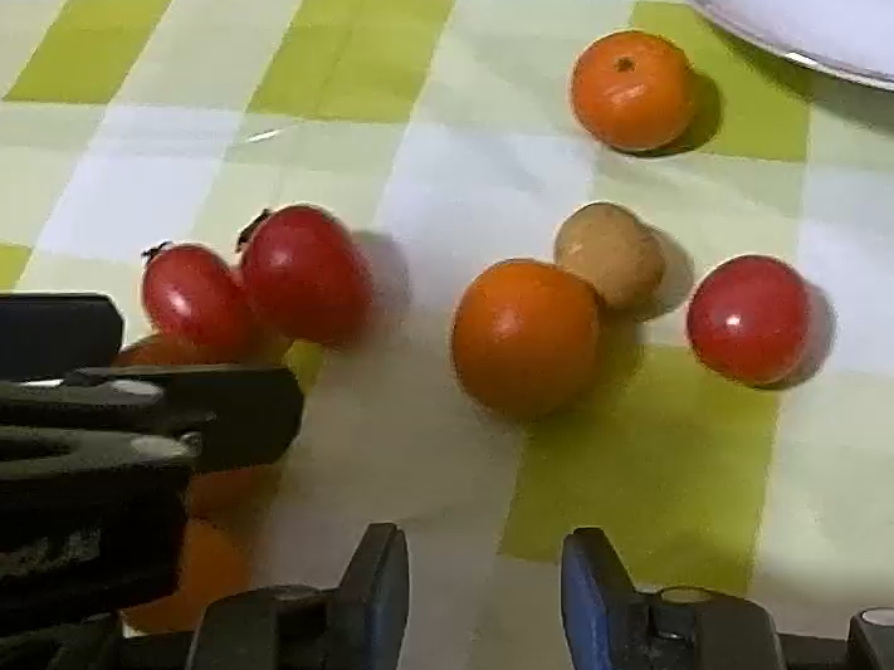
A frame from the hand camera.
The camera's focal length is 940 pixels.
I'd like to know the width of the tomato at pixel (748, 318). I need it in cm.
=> 2.9 cm
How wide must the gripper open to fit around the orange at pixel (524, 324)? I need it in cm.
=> 3.2 cm
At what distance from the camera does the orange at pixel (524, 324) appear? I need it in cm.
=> 20.2 cm
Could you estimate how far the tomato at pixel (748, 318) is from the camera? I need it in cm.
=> 19.8 cm
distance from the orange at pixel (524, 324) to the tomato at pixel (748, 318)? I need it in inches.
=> 1.9 in
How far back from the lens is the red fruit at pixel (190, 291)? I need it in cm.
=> 22.9 cm
